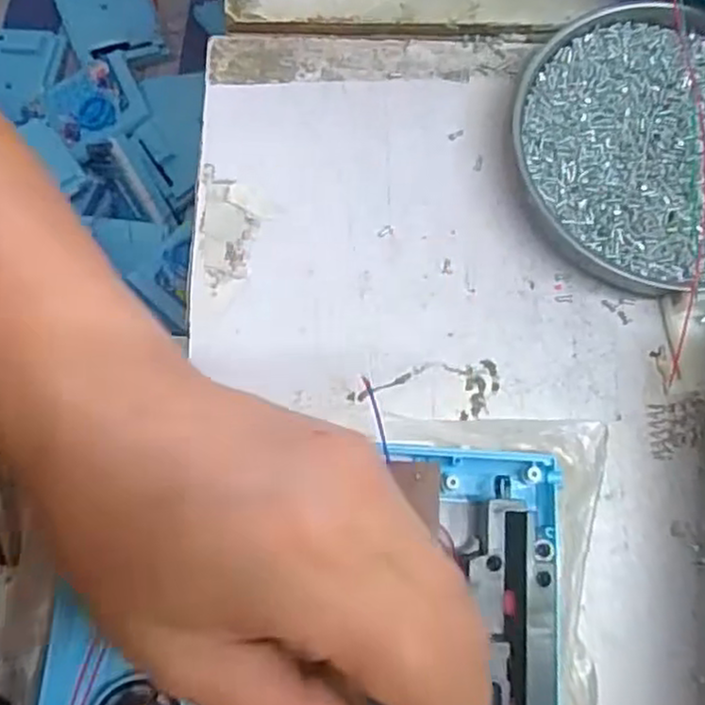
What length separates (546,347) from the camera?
304mm

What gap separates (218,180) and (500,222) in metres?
0.128

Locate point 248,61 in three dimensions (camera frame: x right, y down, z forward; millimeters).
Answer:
(-49, -138, 337)

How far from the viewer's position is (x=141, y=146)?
0.935 m

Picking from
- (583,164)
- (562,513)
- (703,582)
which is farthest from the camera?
(583,164)

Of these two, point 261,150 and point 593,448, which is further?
point 261,150

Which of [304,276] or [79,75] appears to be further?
[79,75]

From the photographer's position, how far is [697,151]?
0.306 meters

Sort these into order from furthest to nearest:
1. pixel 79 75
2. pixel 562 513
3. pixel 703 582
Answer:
pixel 79 75 → pixel 703 582 → pixel 562 513

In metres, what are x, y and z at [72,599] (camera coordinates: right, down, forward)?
(-0.094, 0.082, 0.254)

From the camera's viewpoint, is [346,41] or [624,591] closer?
[624,591]

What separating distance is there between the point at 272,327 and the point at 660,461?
17.0 centimetres

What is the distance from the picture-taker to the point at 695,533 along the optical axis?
284 mm

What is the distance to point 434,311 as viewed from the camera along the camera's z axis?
307 millimetres

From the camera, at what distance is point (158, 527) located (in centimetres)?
16.6

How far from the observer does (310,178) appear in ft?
1.058

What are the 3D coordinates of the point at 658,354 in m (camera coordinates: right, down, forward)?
(0.131, 0.001, 0.301)

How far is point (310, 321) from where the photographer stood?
30.7cm

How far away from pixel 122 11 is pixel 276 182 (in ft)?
3.020

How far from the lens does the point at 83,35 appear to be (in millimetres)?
1077

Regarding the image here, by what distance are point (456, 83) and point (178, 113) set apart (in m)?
0.705

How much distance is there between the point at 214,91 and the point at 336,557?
25.1cm

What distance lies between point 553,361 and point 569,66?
13.4cm
